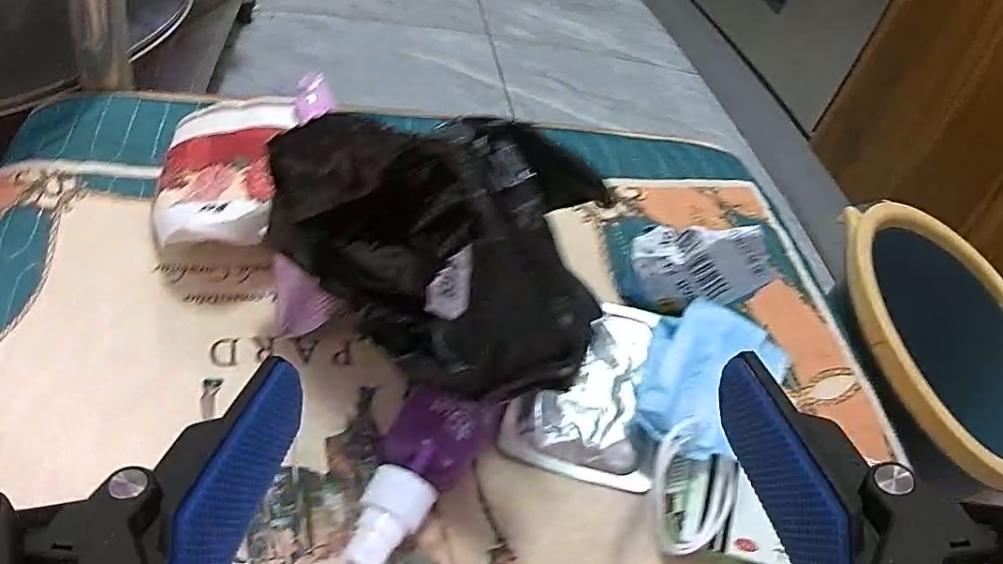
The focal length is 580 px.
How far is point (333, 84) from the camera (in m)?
0.76
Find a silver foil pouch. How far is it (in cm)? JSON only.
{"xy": [588, 402], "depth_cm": 23.5}
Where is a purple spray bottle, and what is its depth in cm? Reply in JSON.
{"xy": [418, 463], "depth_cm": 18.3}
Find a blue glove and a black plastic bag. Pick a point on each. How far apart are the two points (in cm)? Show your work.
Blue glove: pixel (700, 357), depth ~ 23.8 cm
Black plastic bag: pixel (438, 253), depth ~ 19.2 cm
Offset across the image ~ 11.9 cm
Depth offset = 23.8 - 19.2 = 4.6 cm
Straight-line distance = sqrt(offset across the image**2 + depth offset**2) = sqrt(11.9**2 + 4.6**2) = 12.8 cm
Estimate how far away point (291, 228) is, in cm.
19.7
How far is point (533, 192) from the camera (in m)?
0.17
